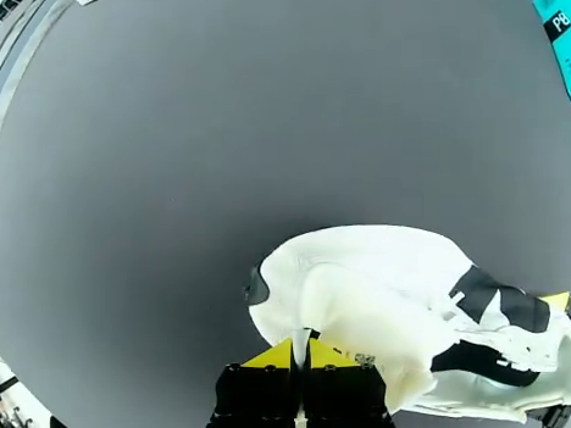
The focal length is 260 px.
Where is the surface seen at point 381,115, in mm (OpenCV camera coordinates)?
(72, -78, 179)

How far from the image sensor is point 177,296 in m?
0.180

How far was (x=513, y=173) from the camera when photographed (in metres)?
0.170

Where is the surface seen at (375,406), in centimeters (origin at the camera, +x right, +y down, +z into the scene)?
(2.7, 5.8, 5.8)

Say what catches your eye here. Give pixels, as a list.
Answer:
- shoe (402, 309)

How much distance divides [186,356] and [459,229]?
246 millimetres

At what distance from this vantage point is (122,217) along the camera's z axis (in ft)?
0.612

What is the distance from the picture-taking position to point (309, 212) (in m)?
0.178

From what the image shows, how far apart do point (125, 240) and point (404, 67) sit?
277 millimetres

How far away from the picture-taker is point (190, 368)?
0.177 meters

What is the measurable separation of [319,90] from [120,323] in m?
0.259

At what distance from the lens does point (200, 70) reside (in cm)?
18.9

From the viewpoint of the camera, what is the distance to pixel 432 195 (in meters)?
0.174

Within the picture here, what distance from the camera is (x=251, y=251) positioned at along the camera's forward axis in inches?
7.02

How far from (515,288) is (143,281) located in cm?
33.1
